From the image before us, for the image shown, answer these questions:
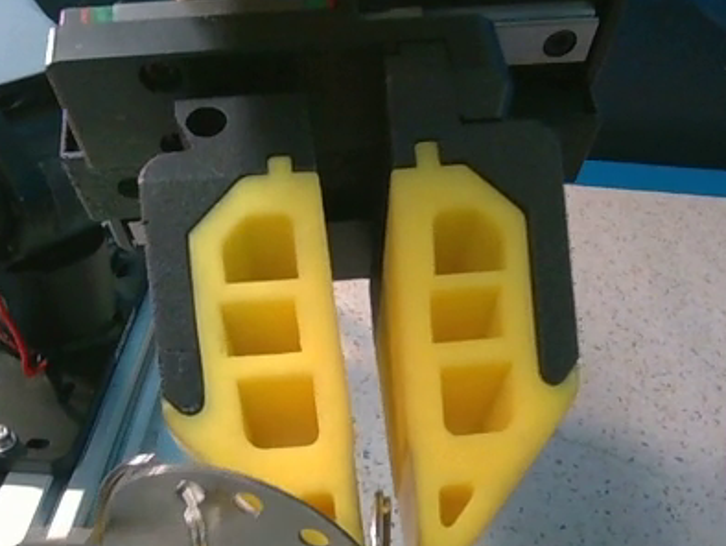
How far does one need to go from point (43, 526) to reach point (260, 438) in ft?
0.848

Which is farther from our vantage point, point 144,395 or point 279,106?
point 144,395

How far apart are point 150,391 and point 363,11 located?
31.2 cm

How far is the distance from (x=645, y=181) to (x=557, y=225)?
2.017ft

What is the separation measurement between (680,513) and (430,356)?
30.5 centimetres

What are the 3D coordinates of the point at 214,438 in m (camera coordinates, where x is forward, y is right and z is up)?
(0.099, -0.021, -0.023)

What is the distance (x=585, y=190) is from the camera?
0.625 metres

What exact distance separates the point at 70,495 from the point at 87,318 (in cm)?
9.3

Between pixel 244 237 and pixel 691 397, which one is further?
pixel 691 397

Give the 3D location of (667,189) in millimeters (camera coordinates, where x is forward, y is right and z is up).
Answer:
(665, 279, 76)

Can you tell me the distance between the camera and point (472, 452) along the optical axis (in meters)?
0.101

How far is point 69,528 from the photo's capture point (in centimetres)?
31.4

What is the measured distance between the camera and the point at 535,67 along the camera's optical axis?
13.7 centimetres

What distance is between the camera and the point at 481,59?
0.387ft

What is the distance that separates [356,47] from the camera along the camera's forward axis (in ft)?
0.385

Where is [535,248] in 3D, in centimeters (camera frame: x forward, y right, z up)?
(10.8, 2.6, 0.4)

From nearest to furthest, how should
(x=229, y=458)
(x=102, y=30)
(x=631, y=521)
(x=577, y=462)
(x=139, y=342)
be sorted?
(x=229, y=458)
(x=102, y=30)
(x=631, y=521)
(x=577, y=462)
(x=139, y=342)

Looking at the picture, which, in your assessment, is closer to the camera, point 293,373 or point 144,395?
point 293,373

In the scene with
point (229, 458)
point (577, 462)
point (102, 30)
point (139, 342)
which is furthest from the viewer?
point (139, 342)

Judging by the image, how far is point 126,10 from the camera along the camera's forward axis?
0.124 meters

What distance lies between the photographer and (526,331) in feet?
0.346

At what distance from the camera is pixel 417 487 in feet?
0.324

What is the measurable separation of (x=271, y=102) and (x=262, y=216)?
2.1 centimetres
